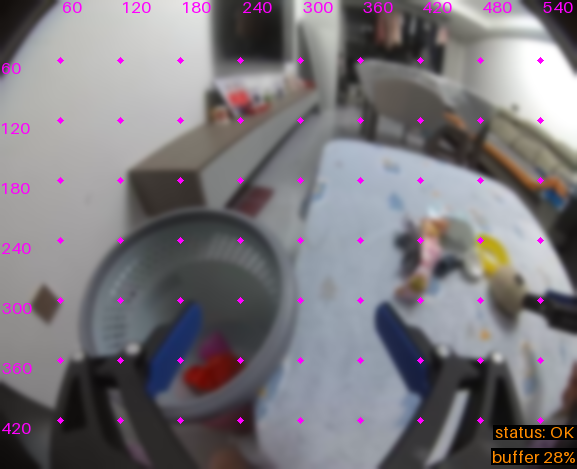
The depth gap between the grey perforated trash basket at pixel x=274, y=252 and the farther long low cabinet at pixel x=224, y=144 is 45.4 cm.
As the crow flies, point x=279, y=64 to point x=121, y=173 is 194.7 cm.
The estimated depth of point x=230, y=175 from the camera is 75.0 cm.
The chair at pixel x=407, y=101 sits 72.9 cm from the camera.
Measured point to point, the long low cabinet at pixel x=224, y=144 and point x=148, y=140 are 31.1 cm apart.
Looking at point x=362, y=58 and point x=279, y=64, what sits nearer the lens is point x=279, y=64.
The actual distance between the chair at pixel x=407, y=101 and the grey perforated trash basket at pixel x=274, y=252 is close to 96.6 cm.
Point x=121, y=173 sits 56.6 cm from the camera.
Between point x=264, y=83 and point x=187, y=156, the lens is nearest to point x=187, y=156.
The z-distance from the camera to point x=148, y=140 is 64.6 cm.
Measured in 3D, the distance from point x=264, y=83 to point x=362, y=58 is 345.2 cm.
